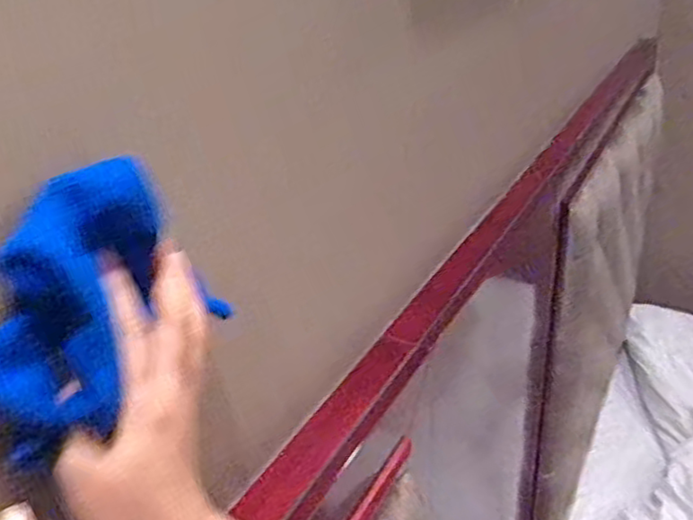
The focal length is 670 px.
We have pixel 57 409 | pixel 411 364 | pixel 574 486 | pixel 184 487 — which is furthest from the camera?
pixel 574 486

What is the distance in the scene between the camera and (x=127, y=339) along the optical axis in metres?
0.307

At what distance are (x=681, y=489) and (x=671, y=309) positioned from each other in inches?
33.89

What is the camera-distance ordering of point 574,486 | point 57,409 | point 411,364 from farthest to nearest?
1. point 574,486
2. point 411,364
3. point 57,409

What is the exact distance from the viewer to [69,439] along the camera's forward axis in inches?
11.27

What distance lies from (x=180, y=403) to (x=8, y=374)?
0.270 ft

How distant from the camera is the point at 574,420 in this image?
1.542 metres

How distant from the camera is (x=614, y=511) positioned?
4.972 ft

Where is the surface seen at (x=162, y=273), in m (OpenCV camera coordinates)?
(-0.093, 0.007, 0.332)

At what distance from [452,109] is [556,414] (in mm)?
762

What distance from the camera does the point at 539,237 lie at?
113.0 centimetres

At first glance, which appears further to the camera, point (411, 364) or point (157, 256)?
point (411, 364)

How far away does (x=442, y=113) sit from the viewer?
3.417 ft

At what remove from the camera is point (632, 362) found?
6.612 feet

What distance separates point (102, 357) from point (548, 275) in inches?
39.48

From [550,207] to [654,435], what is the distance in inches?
38.63

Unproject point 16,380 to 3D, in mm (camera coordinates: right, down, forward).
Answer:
(-139, 51, 275)

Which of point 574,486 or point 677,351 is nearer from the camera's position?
point 574,486

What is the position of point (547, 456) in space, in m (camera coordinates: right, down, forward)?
(0.428, 0.422, 1.466)

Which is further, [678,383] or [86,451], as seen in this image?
[678,383]

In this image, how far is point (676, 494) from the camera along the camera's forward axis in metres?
1.556

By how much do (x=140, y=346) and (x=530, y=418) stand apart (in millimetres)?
1210

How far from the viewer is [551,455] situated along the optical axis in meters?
1.474
